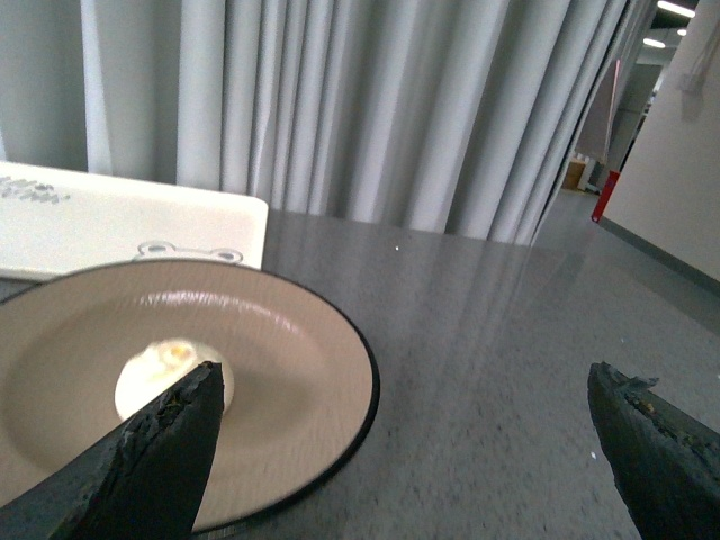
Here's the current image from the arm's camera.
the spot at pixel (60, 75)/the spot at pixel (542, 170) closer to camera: The spot at pixel (60, 75)
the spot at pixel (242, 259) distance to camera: 474 mm
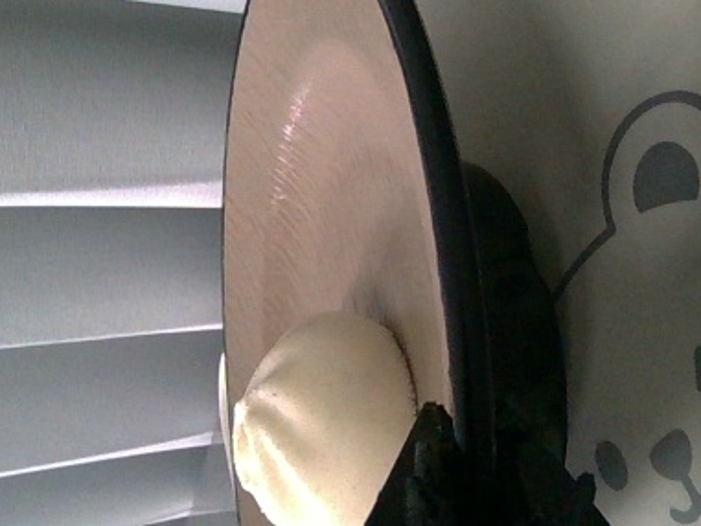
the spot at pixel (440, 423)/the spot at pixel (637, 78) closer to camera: The spot at pixel (440, 423)
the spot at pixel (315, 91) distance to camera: 194 mm
